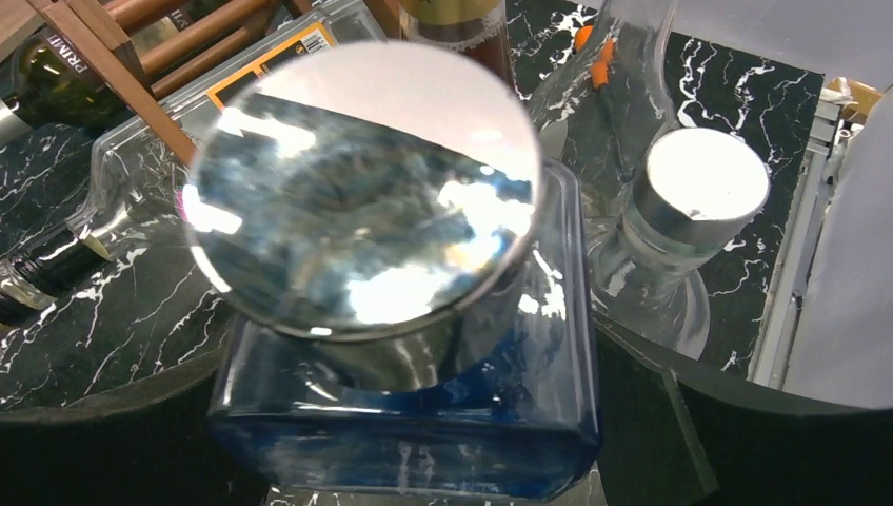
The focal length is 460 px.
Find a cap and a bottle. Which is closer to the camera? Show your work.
Cap: pixel (701, 181), depth ≈ 12.3 cm
Bottle: pixel (385, 232), depth ≈ 4.6 cm
Comparison: 4.6 < 12.3
Closer to the camera: bottle
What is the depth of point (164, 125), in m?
0.19
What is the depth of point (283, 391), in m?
0.07
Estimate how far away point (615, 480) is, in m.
0.11
